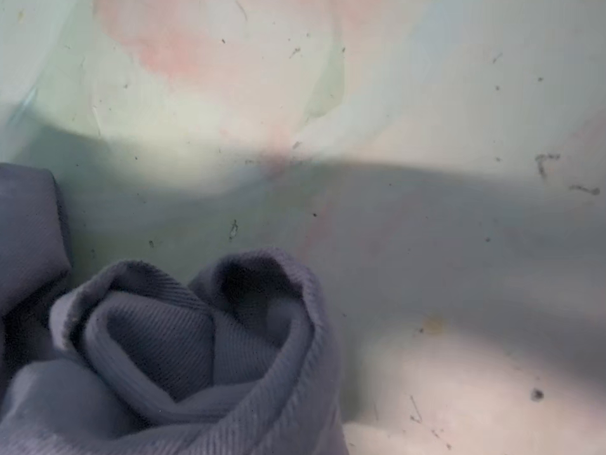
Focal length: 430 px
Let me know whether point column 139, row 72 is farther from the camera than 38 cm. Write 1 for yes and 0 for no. 0
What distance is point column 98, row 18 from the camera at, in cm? 22.7 cm
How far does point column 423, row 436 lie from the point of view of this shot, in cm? 14.6 cm
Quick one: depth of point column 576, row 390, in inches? 5.3 in
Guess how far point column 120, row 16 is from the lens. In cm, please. 21.9 cm
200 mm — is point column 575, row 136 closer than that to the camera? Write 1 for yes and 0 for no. 1
